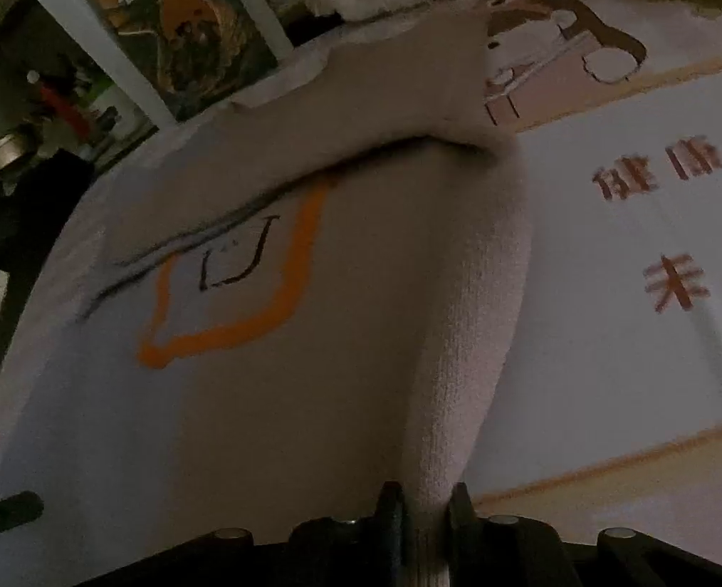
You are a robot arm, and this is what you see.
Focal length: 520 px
<question>Is the point at (329, 480) or is the point at (362, 268) the farther one from the camera?</question>
<answer>The point at (362, 268).</answer>
<question>Tell me by how much the point at (133, 94) is farther from the camera than the point at (625, 365).</question>
<answer>442 mm.</answer>
<question>Hey, which is nearer the camera, the point at (372, 320) or the point at (559, 125)?</question>
<answer>The point at (372, 320).</answer>
<question>From this vantage point, how far off is the point at (117, 79)?</question>
<answer>593 mm.</answer>
<question>Say how far the point at (117, 79) is from the point at (372, 320).</question>
<answer>569 mm.</answer>
<question>In the actual world, the point at (559, 125) is how far from the point at (133, 94)?</question>
<answer>555 mm.</answer>
<question>how far away is the point at (625, 365) from the point at (362, 268)</question>
<answer>123 mm.</answer>
